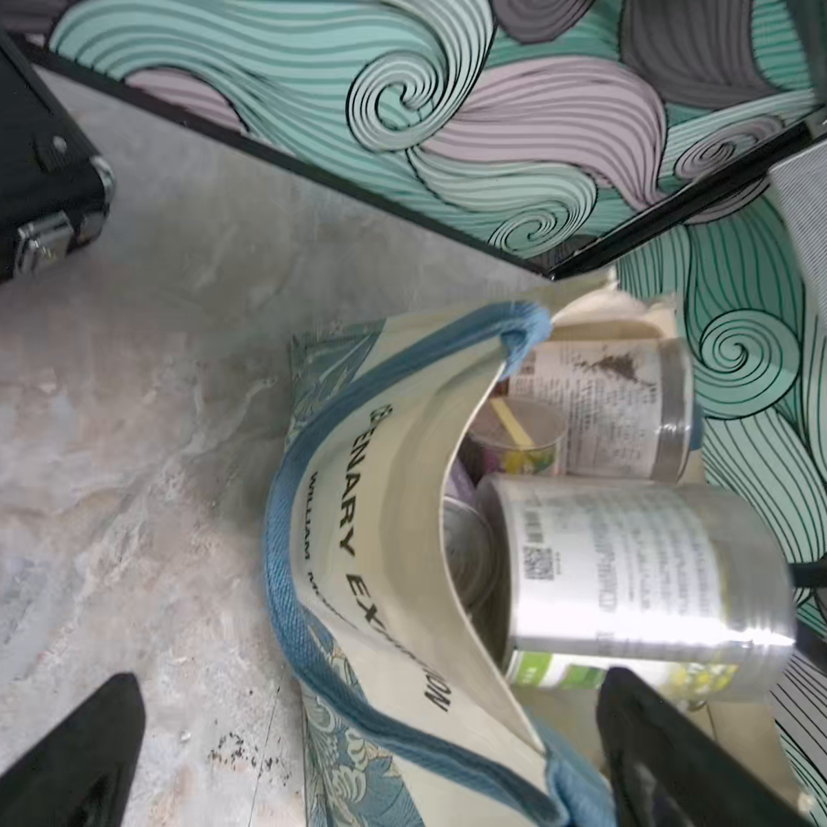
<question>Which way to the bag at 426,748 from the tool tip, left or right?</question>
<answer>It's right for the bag at 426,748.</answer>
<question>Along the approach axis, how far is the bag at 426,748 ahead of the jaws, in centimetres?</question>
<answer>4.1 centimetres ahead.</answer>
